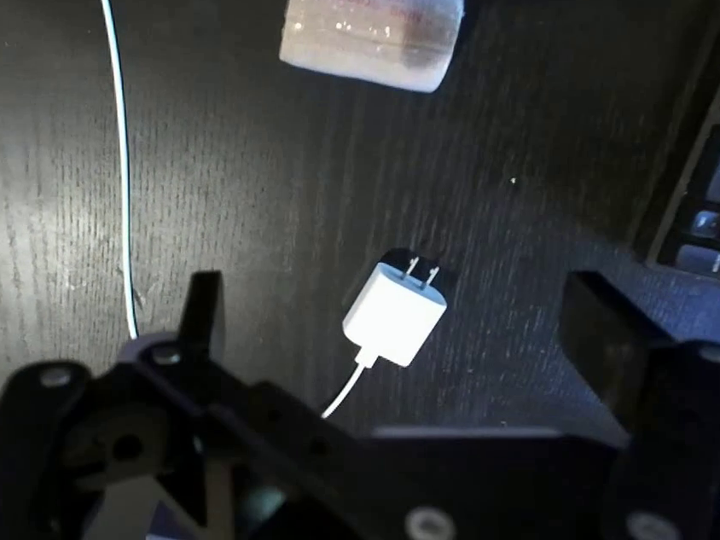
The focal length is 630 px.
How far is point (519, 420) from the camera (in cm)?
38.2
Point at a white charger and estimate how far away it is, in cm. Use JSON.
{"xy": [398, 306], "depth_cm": 34.6}
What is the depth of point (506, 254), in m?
0.354
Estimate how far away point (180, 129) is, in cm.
34.4
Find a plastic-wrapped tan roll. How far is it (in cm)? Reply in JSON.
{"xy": [372, 25], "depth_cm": 28.0}
